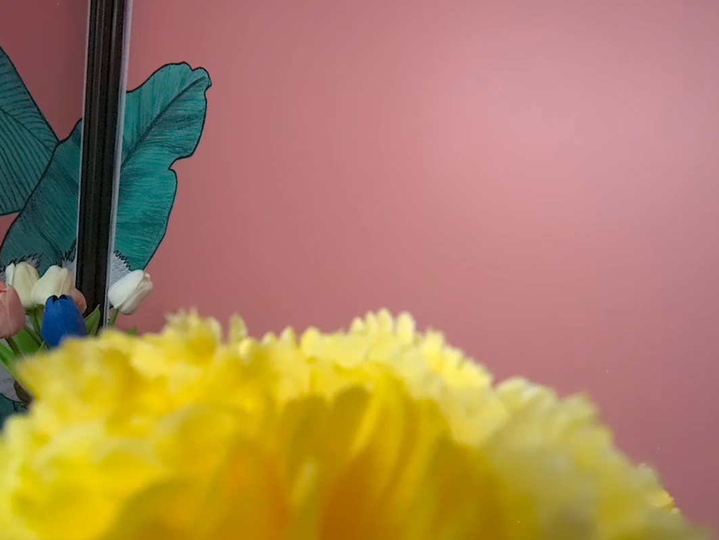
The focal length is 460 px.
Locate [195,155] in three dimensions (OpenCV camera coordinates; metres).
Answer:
(-0.209, -0.132, 0.577)

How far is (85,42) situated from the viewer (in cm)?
59.9

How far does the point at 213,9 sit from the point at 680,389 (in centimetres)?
60.0

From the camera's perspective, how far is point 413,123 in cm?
46.2

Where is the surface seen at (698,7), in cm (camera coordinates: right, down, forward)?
(24.8, -17.7, 37.4)

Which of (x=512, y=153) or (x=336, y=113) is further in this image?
(x=336, y=113)

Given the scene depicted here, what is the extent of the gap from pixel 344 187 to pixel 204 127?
20.8 centimetres

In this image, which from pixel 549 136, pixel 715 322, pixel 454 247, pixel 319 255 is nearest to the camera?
pixel 715 322

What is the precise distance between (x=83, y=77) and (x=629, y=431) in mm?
723

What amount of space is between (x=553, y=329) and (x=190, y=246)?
0.433 metres

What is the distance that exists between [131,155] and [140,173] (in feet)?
0.095

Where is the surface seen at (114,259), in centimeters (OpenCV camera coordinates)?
(-35.8, -1.2, 64.2)

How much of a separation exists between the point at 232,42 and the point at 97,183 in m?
0.263

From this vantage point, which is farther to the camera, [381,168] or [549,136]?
[381,168]

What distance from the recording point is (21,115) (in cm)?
54.1

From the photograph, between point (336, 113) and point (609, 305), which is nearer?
point (609, 305)

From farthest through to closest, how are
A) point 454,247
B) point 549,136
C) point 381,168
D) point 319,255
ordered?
1. point 319,255
2. point 381,168
3. point 454,247
4. point 549,136

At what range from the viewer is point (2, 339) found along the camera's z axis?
0.363 metres

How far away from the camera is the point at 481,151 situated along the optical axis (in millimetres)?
436

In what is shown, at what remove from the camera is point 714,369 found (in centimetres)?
36.2

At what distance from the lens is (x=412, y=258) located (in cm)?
46.3

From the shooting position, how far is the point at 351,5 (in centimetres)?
48.9

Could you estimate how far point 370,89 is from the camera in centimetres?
48.1
